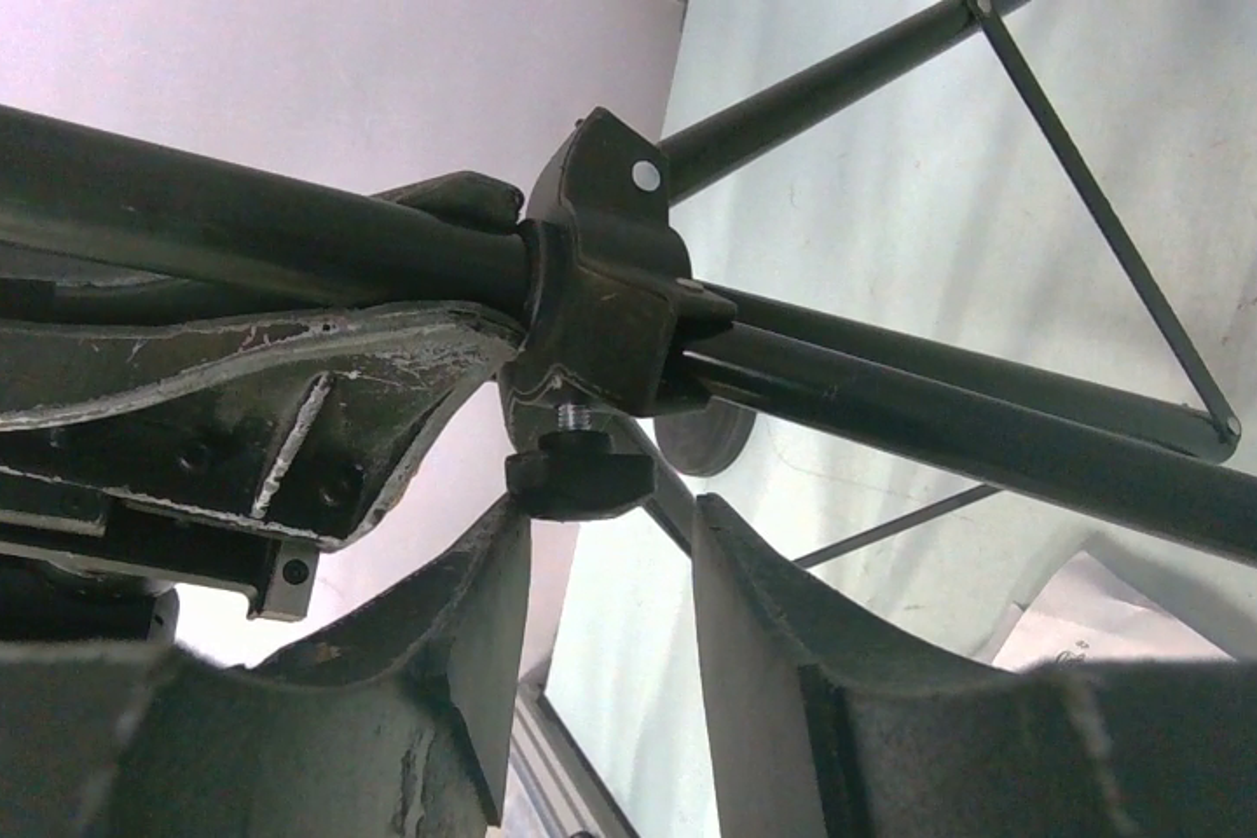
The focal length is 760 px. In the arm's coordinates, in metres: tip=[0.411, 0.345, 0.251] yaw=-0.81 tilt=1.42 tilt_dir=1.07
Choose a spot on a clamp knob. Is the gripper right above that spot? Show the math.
Clamp knob: pixel (576, 475)
Spot straight below the gripper: (1229, 574)
Offset right in the picture ≈ 0.011 m, after correcting for the viewing angle (in raw pixels, the point is left of the landing spot)
Offset up in the picture ≈ 0.002 m
Picture right, in the arm's axes = (cos(yaw), sin(yaw)) = (cos(-0.81), sin(-0.81)) = (0.689, -0.724)
Picture up, in the arm's axes = (-sin(yaw), cos(yaw)) = (0.724, 0.689)
Move = offset right · picture right + offset up · picture up = 0.011 · (0.689, -0.724) + 0.002 · (0.724, 0.689) = (0.009, -0.007) m
Target = tip + move = (0.411, 0.345) + (0.009, -0.007) = (0.420, 0.338) m
Length of the move = √(0.009² + (-0.007)²) = 0.011 m
Lined up (within 0.02 m)? 0.011 < 0.02, so yes
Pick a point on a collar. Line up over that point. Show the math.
Collar: pixel (606, 288)
Spot straight below the gripper: (1229, 574)
Offset right in the picture ≈ 0.035 m, after correcting for the viewing angle (in raw pixels, the point is left of the landing spot)
Offset up in the picture ≈ 0.026 m
Picture right, in the arm's axes = (cos(yaw), sin(yaw)) = (cos(-0.81), sin(-0.81)) = (0.689, -0.724)
Picture up, in the arm's axes = (-sin(yaw), cos(yaw)) = (0.724, 0.689)
Move = offset right · picture right + offset up · picture up = 0.035 · (0.689, -0.724) + 0.026 · (0.724, 0.689) = (0.043, -0.007) m
Target = tip + move = (0.411, 0.345) + (0.043, -0.007) = (0.454, 0.338) m
Length of the move = √(0.043² + (-0.007)²) = 0.044 m
Lined up to begin with (within 0.02 m)? 0.044 ≥ 0.02, so no
